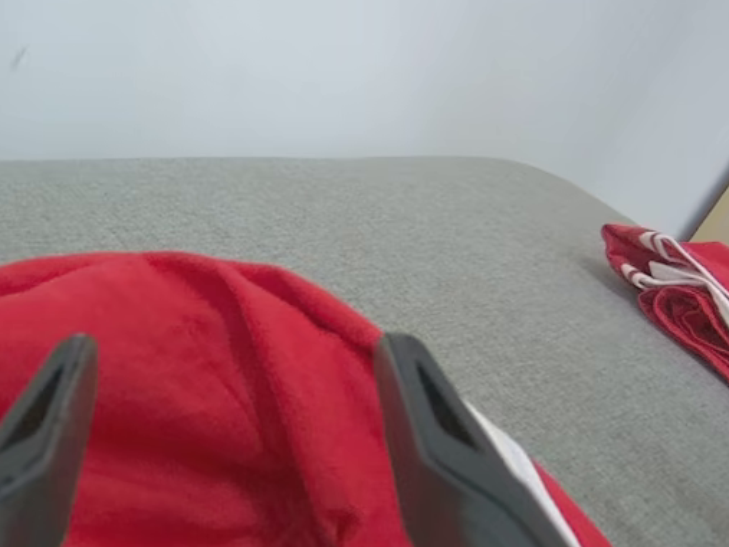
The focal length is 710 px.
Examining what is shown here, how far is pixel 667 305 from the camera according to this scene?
40.3cm

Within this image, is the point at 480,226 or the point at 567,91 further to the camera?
the point at 567,91

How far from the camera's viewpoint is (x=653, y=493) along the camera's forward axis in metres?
0.28

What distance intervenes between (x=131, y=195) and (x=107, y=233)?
0.157 feet

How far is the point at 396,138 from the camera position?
744 millimetres

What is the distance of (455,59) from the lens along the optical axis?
28.89 inches

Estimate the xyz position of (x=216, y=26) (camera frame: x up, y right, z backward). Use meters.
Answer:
(0.191, -0.114, -0.536)

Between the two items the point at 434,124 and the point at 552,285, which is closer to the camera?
the point at 552,285

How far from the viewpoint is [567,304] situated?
0.40 m

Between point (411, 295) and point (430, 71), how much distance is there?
0.44 m

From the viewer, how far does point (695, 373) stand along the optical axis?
38.5cm

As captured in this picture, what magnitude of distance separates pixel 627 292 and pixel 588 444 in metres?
0.18

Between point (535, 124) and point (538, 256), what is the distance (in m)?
0.47

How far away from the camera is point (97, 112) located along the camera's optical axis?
1.671ft

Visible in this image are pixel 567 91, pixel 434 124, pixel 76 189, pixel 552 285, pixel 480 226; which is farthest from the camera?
pixel 567 91

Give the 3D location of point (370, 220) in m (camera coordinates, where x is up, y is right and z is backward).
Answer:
(0.029, 0.002, -0.404)

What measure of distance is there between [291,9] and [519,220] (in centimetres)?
25.3

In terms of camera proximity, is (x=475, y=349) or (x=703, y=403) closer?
(x=475, y=349)

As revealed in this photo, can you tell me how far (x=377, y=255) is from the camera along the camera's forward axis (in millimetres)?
366

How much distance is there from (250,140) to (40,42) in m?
0.21

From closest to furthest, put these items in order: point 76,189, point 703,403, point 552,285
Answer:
point 76,189 → point 703,403 → point 552,285

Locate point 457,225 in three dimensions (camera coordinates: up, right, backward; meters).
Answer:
(0.029, 0.054, -0.447)

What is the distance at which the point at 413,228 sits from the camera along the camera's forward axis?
418 millimetres
